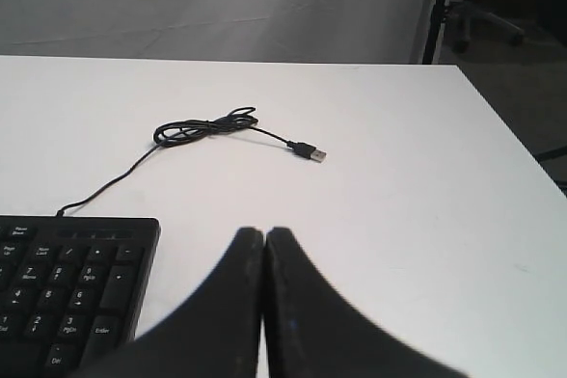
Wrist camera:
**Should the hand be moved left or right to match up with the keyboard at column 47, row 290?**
Left.

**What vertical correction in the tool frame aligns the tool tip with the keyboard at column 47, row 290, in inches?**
4.5in down.

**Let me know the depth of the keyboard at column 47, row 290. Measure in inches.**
12.0in.

